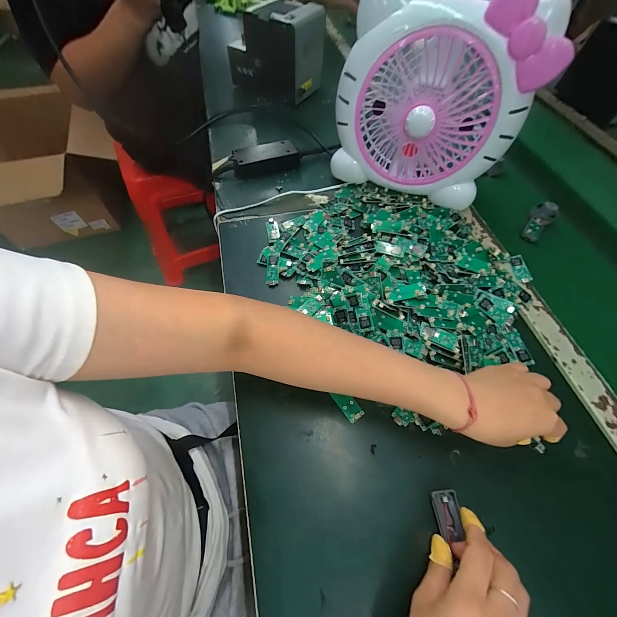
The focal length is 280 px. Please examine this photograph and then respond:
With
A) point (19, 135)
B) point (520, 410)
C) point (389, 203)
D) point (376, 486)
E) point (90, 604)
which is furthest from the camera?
point (19, 135)

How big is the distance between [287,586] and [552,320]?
447 millimetres

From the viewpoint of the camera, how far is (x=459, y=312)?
1.219ft

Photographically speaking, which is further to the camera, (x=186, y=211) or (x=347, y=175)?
(x=186, y=211)

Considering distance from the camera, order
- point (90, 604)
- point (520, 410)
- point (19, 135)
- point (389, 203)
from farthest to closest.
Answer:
point (19, 135), point (389, 203), point (520, 410), point (90, 604)

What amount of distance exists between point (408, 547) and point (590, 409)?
267 millimetres

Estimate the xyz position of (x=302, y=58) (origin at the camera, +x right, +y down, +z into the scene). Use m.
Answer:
(-0.011, -0.488, 0.553)

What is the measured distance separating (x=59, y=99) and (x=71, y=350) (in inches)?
58.17

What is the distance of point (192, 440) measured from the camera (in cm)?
39.4

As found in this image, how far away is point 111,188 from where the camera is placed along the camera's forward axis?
116.3cm

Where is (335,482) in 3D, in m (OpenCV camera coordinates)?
(0.028, 0.178, 0.291)

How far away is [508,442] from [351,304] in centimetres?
21.2

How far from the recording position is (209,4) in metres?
0.977

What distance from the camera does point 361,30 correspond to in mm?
375

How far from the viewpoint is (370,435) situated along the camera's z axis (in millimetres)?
312

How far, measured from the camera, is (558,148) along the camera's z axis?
0.609m

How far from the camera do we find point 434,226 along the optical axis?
41.7 centimetres

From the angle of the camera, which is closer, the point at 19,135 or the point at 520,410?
the point at 520,410

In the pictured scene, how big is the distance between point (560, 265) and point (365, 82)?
544mm

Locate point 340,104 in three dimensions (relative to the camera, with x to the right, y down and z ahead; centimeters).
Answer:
(4.7, -30.5, 42.4)

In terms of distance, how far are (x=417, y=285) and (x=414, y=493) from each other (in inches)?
9.18

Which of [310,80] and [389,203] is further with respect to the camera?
[310,80]

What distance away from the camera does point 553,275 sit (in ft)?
1.985
